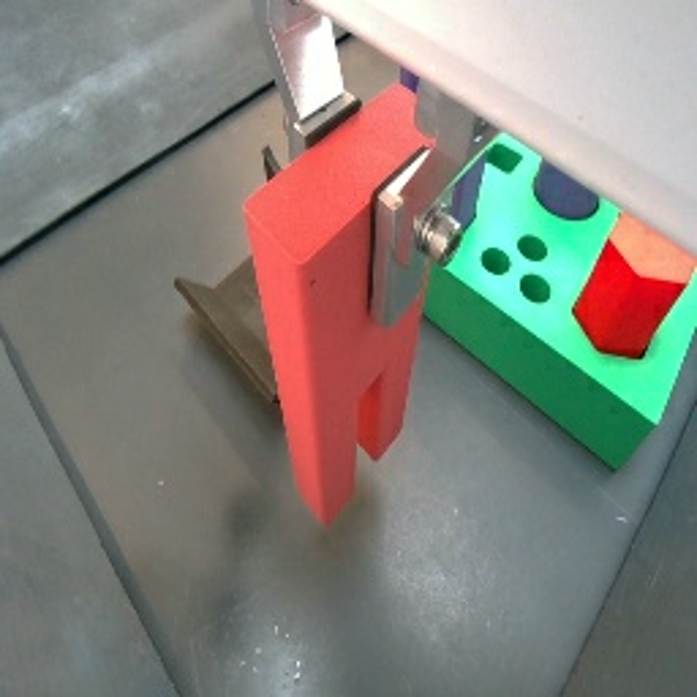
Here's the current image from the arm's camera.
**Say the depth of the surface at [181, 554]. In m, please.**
0.272 m

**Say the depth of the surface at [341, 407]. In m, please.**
0.173 m

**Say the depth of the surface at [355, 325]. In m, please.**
0.147 m

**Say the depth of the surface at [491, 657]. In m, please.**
0.241 m

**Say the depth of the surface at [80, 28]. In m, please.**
0.430 m

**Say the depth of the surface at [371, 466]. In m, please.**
0.296 m

